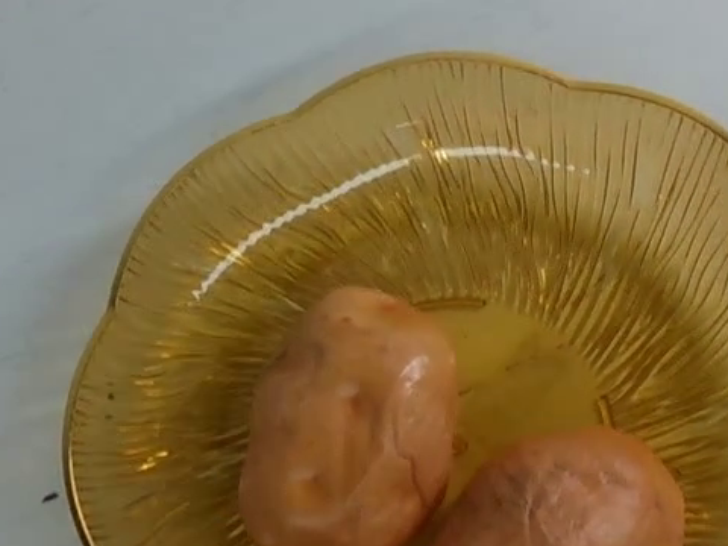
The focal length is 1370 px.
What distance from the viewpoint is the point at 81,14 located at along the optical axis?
523 mm

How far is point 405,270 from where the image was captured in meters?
0.466

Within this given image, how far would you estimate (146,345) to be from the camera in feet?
1.459

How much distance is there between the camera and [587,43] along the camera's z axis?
19.69 inches

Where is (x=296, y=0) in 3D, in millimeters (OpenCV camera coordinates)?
(-25, -101, 516)

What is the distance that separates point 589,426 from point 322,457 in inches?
3.91

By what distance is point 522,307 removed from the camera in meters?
0.462

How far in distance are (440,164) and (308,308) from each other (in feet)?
0.235

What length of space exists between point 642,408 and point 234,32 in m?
0.203

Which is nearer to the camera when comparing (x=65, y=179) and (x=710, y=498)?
(x=710, y=498)

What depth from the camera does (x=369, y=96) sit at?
455 mm

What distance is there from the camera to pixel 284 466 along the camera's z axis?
0.399 metres

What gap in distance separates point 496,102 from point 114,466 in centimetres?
17.1

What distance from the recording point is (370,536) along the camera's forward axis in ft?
1.317

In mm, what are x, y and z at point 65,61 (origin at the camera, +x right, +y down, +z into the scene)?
(-113, -80, 517)

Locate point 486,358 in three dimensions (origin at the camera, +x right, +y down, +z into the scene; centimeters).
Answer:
(4.0, 2.9, 45.8)

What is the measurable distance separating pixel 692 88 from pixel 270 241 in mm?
157

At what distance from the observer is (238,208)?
1.479ft
